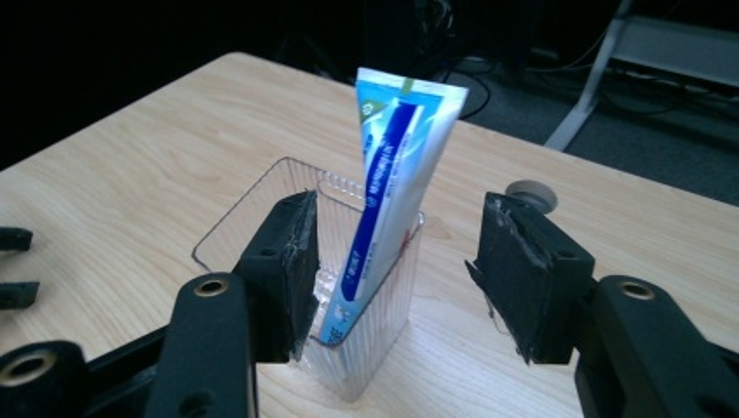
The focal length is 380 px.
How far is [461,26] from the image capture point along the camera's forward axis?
5.700 ft

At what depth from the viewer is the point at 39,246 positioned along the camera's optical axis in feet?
1.229

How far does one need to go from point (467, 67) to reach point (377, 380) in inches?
72.19

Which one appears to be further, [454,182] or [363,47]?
[363,47]

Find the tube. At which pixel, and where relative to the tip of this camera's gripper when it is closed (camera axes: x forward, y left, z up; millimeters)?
[393, 201], offset (61, -2, 10)

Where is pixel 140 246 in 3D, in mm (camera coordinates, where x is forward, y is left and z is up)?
(365, 221, -37)

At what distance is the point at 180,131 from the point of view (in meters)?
0.495

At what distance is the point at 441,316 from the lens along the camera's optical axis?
11.60 inches

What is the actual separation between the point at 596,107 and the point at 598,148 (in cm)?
28.7

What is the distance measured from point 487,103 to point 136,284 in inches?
61.29

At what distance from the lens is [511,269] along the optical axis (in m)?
0.087

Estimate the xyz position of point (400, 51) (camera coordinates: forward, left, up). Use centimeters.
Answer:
(149.6, -12.4, 62.3)

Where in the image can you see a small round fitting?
[532,192]

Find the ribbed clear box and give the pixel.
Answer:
[366, 331]

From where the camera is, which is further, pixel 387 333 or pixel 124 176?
pixel 124 176

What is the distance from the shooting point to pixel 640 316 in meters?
0.060

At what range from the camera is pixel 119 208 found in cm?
40.3

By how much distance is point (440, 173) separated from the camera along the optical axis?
0.407 metres

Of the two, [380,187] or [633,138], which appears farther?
[633,138]

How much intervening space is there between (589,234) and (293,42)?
52.20 inches
